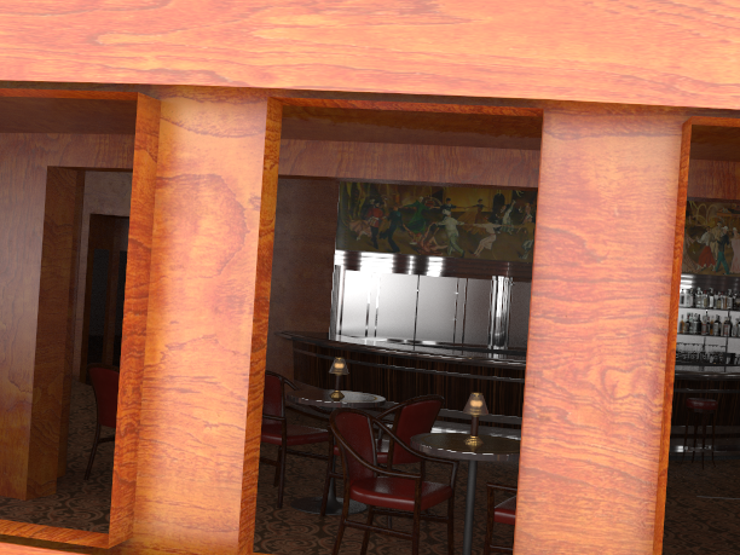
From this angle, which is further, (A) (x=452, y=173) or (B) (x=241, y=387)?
(A) (x=452, y=173)

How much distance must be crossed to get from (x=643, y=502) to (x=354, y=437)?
8.51 ft

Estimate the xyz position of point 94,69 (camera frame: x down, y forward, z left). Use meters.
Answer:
(-0.65, 3.37, 0.85)

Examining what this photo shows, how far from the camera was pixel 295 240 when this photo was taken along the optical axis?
14925mm

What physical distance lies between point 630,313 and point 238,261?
1250mm

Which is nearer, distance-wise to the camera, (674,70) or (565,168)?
(674,70)

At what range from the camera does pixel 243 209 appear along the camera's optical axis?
3.47 metres

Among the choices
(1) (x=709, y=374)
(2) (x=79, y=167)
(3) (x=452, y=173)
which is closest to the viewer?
(3) (x=452, y=173)

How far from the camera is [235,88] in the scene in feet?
11.4

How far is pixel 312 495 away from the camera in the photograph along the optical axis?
729 cm

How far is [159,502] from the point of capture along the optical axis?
3533 mm

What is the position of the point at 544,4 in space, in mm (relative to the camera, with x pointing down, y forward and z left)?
(-786, 3072, -503)

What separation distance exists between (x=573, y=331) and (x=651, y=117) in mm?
694

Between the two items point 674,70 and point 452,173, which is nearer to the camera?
point 674,70

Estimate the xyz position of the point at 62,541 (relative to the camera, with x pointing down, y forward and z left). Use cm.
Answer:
(84, 346, 98)

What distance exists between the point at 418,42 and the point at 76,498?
4613mm

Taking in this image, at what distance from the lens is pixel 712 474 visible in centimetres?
1147

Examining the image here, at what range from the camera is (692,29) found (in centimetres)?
302

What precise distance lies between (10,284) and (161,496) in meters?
3.62

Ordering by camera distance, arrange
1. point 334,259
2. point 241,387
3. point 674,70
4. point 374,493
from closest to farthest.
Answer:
point 674,70, point 241,387, point 374,493, point 334,259

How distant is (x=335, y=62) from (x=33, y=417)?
425cm

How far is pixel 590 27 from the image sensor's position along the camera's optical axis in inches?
120

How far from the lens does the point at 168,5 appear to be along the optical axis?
331 cm
